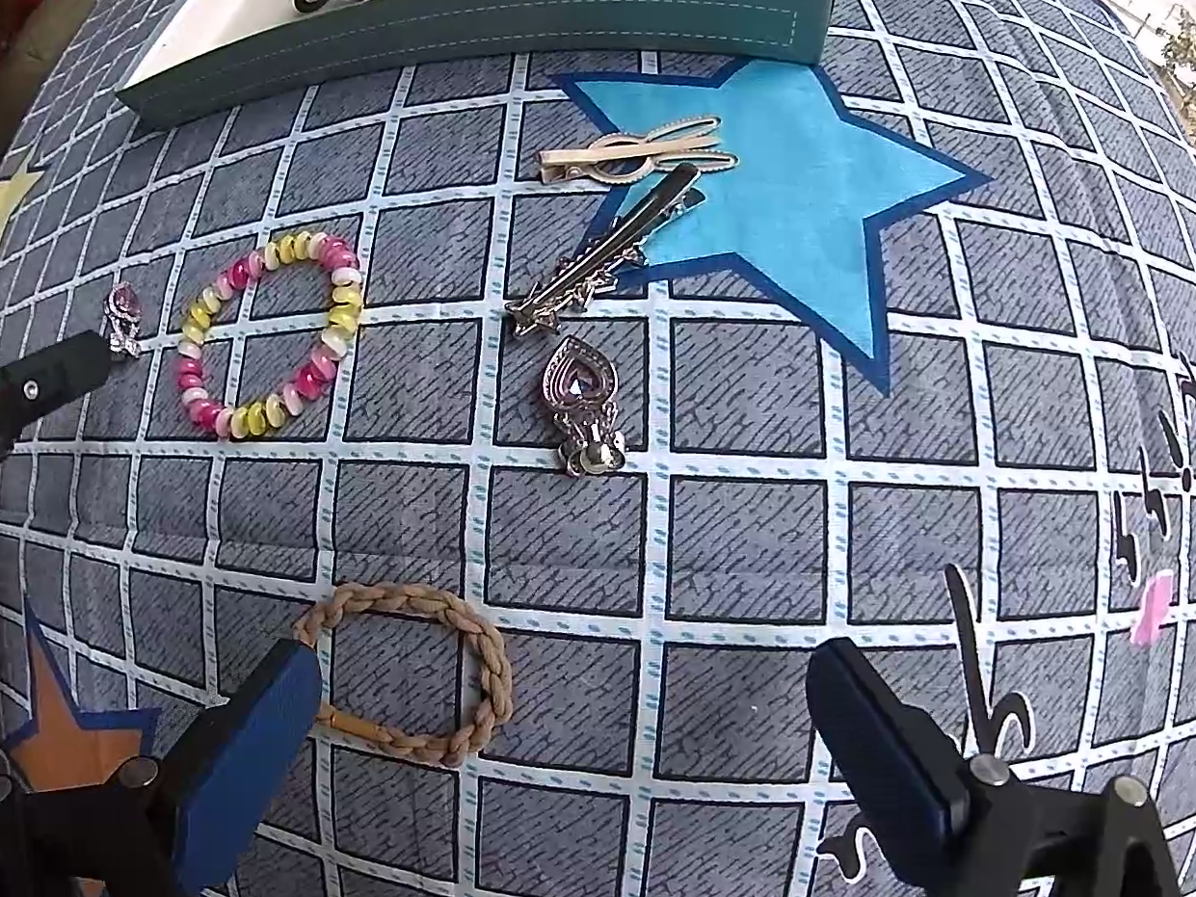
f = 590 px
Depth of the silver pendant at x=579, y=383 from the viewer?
about 14.1 cm
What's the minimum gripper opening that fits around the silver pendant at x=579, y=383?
about 1.5 cm
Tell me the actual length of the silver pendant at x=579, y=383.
about 3.4 cm
